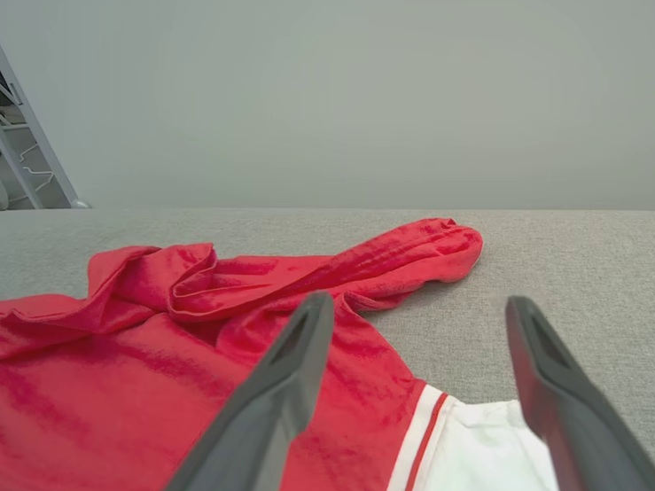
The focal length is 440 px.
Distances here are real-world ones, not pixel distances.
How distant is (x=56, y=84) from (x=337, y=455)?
2.427 ft

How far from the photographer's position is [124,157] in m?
0.755

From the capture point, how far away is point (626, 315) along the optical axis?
246mm

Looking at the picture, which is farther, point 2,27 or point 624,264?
point 2,27

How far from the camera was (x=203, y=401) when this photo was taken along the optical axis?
236 millimetres

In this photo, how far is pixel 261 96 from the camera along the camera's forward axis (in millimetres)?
611

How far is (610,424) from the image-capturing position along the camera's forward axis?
0.063 metres

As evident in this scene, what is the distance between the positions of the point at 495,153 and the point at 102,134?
23.54 inches

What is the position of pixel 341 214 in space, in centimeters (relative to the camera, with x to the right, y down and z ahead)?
(1.4, -2.8, 41.0)

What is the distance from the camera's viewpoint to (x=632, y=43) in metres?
0.421

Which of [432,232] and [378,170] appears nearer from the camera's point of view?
[432,232]

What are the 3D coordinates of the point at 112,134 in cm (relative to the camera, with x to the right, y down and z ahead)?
(-32.7, -17.0, 73.7)

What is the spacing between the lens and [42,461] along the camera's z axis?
0.224 metres

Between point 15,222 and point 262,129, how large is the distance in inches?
11.88

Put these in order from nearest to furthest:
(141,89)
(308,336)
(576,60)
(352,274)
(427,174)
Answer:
1. (308,336)
2. (352,274)
3. (576,60)
4. (427,174)
5. (141,89)

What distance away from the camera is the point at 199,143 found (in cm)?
68.7

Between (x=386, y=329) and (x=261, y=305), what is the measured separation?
3.02 inches

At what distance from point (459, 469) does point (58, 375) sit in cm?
22.6

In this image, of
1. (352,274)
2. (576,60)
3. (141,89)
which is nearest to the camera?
(352,274)

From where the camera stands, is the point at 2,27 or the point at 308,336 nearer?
the point at 308,336

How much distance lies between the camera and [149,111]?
2.252ft

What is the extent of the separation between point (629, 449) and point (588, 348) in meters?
0.203

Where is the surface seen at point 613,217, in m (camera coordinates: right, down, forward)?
(0.247, -0.025, 0.344)
